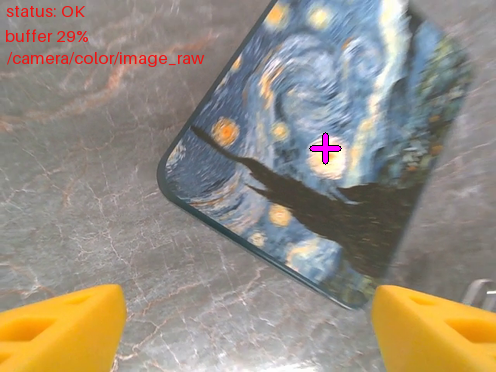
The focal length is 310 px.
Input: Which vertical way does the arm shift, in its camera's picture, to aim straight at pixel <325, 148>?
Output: up
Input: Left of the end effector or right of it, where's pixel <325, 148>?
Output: right
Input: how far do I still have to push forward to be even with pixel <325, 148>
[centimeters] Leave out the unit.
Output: 8.1
